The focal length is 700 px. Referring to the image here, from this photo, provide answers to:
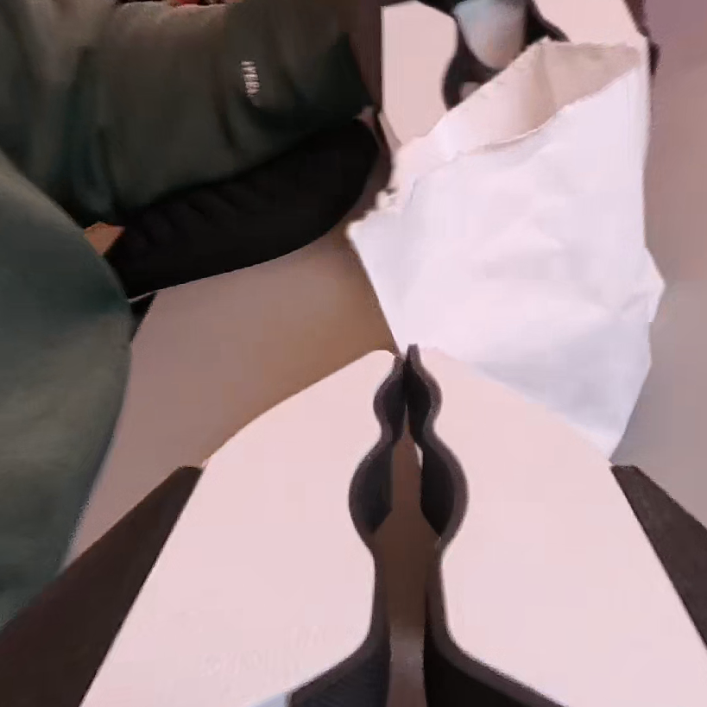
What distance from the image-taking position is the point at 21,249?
327 mm

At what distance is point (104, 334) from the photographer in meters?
0.364

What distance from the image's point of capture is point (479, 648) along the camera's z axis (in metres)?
0.068

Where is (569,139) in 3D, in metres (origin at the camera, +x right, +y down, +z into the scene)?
(0.041, -0.040, 0.131)

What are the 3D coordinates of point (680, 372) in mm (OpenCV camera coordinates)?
(100, 7, 203)

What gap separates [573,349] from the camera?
14.2 cm

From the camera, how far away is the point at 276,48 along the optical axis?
395 mm

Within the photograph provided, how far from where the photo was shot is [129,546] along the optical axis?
3.33 inches

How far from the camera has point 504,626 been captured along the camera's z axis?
7.0 cm

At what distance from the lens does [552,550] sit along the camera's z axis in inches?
3.13

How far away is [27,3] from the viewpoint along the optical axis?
39.7cm

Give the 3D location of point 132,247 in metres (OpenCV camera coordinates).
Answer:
(-0.126, -0.059, 0.422)
